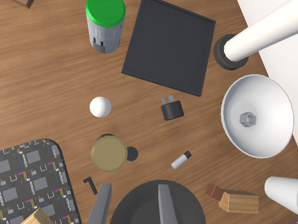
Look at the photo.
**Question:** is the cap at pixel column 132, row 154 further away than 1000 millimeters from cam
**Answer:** Nope.

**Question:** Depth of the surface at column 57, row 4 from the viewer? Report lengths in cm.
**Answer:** Approximately 41.1 centimeters.

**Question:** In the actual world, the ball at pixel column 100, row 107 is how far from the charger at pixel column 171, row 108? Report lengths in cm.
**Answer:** Approximately 14.5 centimeters.

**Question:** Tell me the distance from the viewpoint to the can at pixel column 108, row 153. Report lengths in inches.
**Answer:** Approximately 11.1 inches.

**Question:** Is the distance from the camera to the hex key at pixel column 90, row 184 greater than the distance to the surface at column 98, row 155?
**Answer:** Yep.

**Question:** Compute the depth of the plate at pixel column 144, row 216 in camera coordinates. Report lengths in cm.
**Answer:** Approximately 41.3 centimeters.

